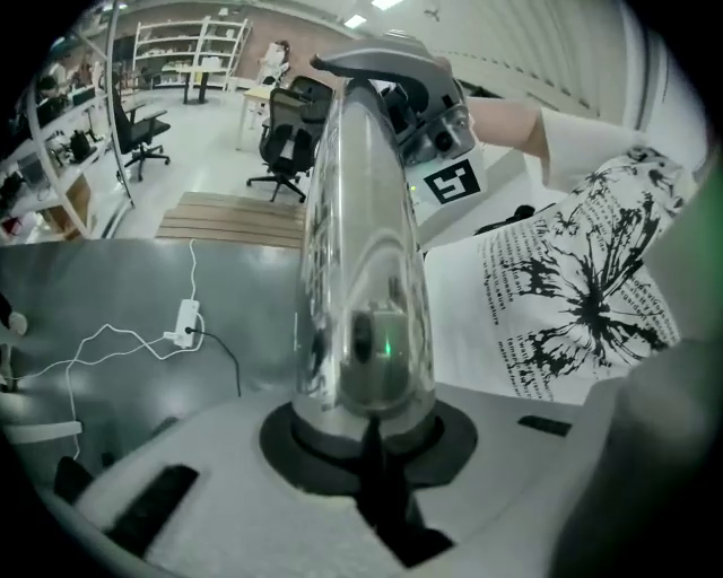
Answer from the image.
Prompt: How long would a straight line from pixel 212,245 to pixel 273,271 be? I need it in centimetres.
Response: About 42.8 cm.

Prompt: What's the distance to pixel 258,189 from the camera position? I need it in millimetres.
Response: About 1521 mm.

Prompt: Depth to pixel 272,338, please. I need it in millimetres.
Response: About 862 mm.

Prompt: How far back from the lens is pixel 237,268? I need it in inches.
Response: About 35.3 in.

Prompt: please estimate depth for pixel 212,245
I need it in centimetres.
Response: About 84.1 cm.

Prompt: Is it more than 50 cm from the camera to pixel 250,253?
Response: Yes.

